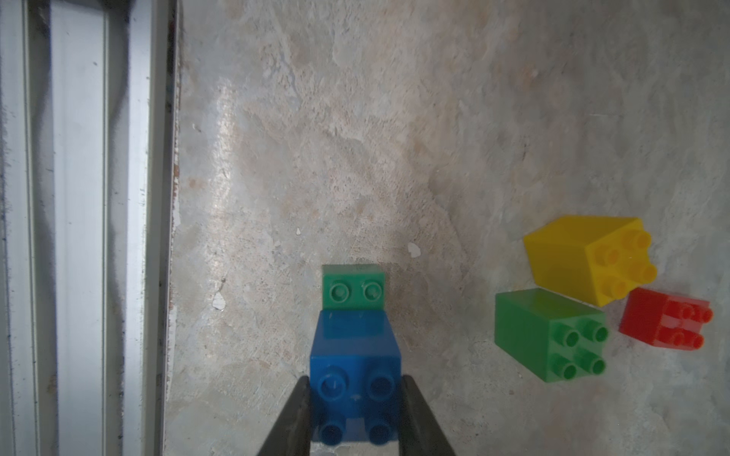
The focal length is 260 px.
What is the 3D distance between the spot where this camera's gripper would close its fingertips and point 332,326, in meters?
0.023

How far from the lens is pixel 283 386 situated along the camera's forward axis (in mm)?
149

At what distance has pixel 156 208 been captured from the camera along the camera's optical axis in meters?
0.126

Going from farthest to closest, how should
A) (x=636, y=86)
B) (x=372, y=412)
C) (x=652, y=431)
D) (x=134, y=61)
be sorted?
1. (x=652, y=431)
2. (x=636, y=86)
3. (x=134, y=61)
4. (x=372, y=412)

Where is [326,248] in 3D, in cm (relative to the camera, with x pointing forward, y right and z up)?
(14.1, -1.6, -0.5)

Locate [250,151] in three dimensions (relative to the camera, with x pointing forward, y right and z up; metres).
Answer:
(0.129, -0.053, 0.041)

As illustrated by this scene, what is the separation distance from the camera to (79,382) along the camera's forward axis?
13.1 centimetres

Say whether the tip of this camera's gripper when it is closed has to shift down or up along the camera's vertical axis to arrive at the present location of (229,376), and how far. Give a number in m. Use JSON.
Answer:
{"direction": "down", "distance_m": 0.021}

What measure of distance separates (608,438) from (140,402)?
1.034 feet

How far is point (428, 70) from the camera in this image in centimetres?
13.6

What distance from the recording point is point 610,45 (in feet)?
0.487

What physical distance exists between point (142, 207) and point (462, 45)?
7.12 inches

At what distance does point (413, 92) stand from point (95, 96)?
15.0 cm

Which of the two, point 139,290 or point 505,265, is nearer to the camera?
point 139,290

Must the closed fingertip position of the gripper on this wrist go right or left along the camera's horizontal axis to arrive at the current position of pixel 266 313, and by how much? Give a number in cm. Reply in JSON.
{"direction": "left", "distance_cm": 5.0}

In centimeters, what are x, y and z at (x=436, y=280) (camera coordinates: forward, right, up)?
(15.3, 4.8, -2.4)

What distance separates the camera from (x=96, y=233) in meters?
0.124

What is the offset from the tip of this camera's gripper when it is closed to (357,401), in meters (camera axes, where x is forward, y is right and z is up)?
(-0.009, 0.000, -0.001)

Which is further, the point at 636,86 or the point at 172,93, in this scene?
the point at 636,86

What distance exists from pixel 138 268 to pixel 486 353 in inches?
8.06

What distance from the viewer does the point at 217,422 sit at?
0.479 feet

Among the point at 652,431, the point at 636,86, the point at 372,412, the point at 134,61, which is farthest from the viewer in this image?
the point at 652,431

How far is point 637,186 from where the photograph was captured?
0.540ft

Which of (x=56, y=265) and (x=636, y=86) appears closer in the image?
(x=56, y=265)

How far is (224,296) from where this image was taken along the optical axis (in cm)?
13.8

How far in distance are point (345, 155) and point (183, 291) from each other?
0.108 m

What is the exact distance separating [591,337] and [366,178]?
0.133 metres
